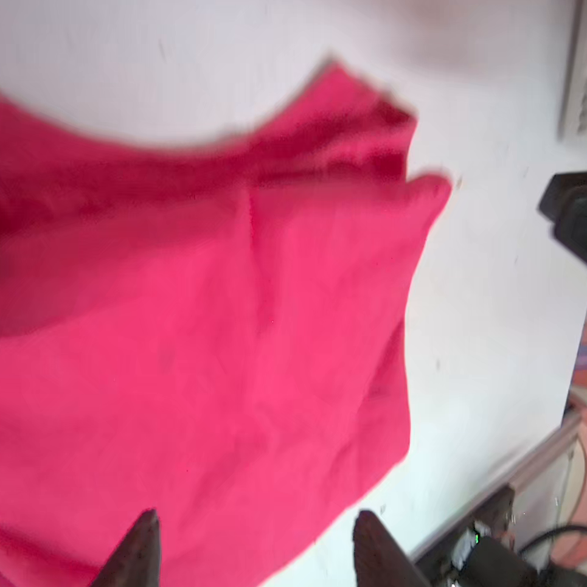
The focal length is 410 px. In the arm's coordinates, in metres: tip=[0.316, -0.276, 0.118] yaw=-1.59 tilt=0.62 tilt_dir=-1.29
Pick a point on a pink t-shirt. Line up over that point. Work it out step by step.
Pink t-shirt: at (143, 337)
Where the gripper would land: (132, 390)
Error right in the picture ≈ 0.006 m
Error up in the picture ≈ 0.020 m
Picture right, in the arm's axes = (cos(yaw), sin(yaw)) = (cos(-1.59), sin(-1.59)) = (-0.019, -1.000)
Picture up, in the arm's axes = (-sin(yaw), cos(yaw)) = (1.000, -0.019)
Move = error right * picture right + error up * picture up = 0.006 * (-0.019, -1.000) + 0.020 * (1.000, -0.019) = (0.020, -0.006) m
Goal = tip + move = (0.316, -0.276) + (0.020, -0.006) = (0.336, -0.282) m
Distance to move = sqrt(0.020^2 + (-0.006)^2) = 0.021 m
Lined up already (within 0.02 m)? 0.021 >= 0.02, so no
